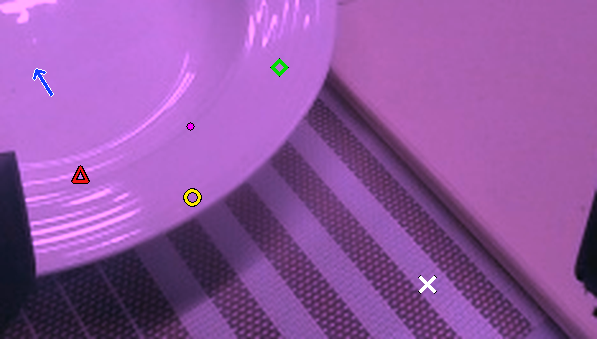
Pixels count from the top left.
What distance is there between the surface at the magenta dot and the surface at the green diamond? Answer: roughly 0.035 metres
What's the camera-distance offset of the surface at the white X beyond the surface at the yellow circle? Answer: roughly 0.032 metres
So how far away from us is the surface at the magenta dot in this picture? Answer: roughly 0.170 metres
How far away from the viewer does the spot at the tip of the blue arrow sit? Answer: roughly 0.201 metres
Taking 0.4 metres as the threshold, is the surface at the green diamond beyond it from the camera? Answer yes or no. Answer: no
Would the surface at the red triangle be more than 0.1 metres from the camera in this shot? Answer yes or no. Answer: yes
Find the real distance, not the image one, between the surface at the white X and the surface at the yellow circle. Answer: roughly 0.082 metres
